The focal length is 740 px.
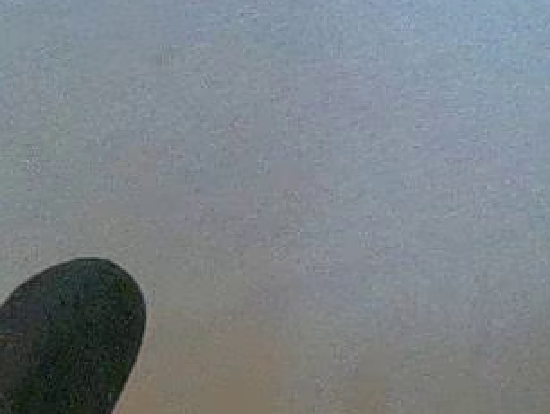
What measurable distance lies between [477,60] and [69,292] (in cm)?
23.8

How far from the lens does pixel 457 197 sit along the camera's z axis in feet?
1.061

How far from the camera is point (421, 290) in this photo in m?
0.347

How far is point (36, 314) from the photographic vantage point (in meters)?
0.082

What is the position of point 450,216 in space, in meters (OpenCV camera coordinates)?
(0.078, 0.005, 0.328)

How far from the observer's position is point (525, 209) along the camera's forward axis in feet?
1.106

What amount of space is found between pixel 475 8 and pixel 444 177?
7.2cm

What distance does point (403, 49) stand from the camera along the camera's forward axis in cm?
28.1

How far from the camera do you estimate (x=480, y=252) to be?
1.130 feet

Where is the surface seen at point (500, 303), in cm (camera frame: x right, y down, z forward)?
(11.3, 4.9, 36.5)

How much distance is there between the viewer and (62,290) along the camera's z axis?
0.088 m

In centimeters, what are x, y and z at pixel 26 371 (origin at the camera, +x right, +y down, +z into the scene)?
(-2.4, 1.6, 7.1)

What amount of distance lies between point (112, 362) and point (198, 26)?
184 mm

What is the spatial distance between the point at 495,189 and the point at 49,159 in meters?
0.188

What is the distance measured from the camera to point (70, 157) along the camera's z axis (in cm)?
26.7

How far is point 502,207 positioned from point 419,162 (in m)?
0.053

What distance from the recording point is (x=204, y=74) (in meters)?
0.266

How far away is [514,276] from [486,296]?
1.7cm
